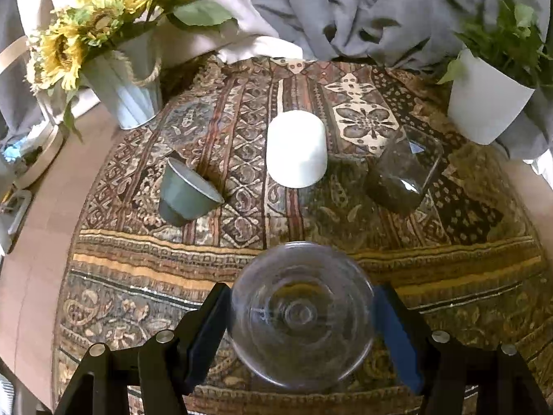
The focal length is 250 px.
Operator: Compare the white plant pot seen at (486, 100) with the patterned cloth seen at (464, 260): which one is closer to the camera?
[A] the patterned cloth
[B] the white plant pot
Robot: A
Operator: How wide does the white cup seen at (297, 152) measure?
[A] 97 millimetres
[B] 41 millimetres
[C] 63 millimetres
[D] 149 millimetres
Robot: C
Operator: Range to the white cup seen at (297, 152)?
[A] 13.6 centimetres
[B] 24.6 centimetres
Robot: B
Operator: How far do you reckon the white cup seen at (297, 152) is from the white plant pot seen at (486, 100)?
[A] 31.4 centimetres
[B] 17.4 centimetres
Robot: A
